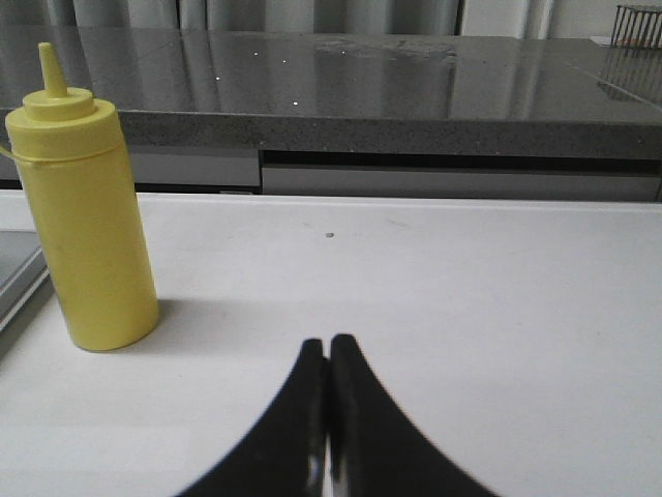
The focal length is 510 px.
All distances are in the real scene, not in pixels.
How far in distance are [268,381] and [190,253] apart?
185 mm

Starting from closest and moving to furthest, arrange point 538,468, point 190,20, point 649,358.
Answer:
point 538,468 < point 649,358 < point 190,20

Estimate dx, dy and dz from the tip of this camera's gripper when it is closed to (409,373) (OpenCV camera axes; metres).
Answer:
(0.052, 0.060, 0.226)

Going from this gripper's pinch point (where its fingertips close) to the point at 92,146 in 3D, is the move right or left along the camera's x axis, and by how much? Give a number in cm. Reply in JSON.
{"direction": "left", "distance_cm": 13.8}

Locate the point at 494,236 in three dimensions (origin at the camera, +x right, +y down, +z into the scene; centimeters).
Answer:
(16.7, 0.0, 50.9)

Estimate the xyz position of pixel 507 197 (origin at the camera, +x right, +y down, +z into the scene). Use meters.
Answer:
(0.209, -0.046, 0.596)

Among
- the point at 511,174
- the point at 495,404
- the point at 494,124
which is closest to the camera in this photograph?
the point at 495,404

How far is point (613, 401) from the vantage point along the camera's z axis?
0.323 metres

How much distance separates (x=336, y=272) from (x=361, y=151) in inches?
6.46

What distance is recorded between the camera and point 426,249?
1.600 feet

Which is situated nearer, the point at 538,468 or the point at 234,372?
the point at 538,468

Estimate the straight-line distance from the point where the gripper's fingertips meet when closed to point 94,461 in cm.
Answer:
22.8

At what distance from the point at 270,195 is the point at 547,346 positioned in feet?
1.115

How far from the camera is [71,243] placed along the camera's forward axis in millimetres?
313

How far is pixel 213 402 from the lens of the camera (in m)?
0.318

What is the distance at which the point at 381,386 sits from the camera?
0.291 ft

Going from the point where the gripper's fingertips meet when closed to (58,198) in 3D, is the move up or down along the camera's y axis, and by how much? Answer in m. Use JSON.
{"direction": "up", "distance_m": 0.054}

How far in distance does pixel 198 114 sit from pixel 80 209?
262mm

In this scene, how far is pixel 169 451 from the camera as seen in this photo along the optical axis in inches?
11.28

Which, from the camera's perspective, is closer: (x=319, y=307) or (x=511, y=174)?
(x=319, y=307)

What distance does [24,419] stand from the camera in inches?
11.99

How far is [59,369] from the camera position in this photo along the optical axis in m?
0.342

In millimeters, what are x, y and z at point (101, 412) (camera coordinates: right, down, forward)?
(-136, 106, 310)

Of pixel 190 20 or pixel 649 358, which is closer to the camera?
pixel 649 358

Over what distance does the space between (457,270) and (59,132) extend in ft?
1.069

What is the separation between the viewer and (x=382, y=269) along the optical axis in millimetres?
454

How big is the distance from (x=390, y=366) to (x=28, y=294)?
0.898ft
